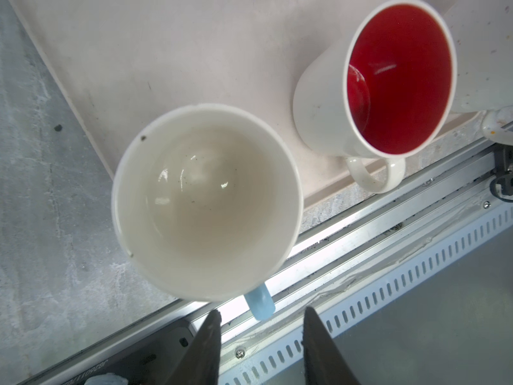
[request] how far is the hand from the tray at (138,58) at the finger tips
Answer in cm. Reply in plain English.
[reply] Right now, the tray at (138,58) is 19.0 cm from the gripper tips.
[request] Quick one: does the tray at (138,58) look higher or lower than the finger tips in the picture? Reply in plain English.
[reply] The tray at (138,58) is higher in the picture.
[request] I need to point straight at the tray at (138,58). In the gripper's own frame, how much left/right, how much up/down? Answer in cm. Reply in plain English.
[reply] The alignment correction needed for the tray at (138,58) in the end effector's frame is 9.0 cm to the left and 10.3 cm up.
